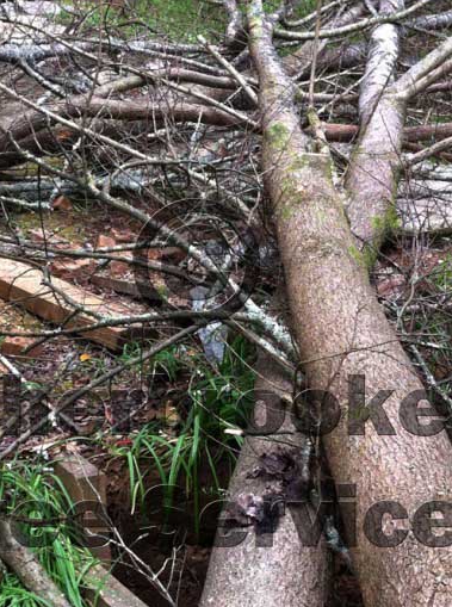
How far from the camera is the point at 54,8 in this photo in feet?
28.7

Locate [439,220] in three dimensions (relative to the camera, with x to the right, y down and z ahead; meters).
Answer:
(0.91, -0.35, 4.37)

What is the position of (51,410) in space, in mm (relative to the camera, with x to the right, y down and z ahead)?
(-540, 333, 3074)

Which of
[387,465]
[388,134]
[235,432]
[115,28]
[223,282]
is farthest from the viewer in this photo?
[115,28]

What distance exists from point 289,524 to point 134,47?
4065 mm

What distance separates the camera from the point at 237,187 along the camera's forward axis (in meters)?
4.54

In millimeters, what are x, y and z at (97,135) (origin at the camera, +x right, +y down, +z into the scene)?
(-531, -689, 4150)

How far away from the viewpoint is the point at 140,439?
3268 millimetres

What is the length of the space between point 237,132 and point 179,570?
2.72 metres

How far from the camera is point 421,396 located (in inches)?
103

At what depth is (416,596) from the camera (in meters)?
1.92

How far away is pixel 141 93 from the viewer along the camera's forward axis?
599 cm

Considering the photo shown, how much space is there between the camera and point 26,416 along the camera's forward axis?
11.3 ft

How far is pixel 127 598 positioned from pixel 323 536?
22.1 inches

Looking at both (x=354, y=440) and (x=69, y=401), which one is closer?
(x=354, y=440)

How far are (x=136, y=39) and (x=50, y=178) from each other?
129cm

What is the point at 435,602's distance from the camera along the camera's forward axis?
188 cm

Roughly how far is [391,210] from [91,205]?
239 centimetres

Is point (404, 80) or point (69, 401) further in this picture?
point (404, 80)

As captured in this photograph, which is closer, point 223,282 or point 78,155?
point 223,282

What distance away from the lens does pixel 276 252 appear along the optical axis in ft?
13.0

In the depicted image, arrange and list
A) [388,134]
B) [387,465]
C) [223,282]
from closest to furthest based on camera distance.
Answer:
[387,465], [223,282], [388,134]

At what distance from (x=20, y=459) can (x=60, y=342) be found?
0.97m
